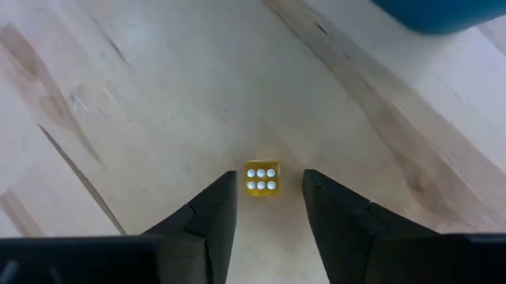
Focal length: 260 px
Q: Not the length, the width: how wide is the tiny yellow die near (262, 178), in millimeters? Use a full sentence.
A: A gripper closing on the tiny yellow die near (262, 178) needs an opening of about 14 millimeters.
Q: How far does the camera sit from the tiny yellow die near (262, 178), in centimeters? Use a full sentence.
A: The tiny yellow die near (262, 178) sits 10.5 centimeters from the camera.
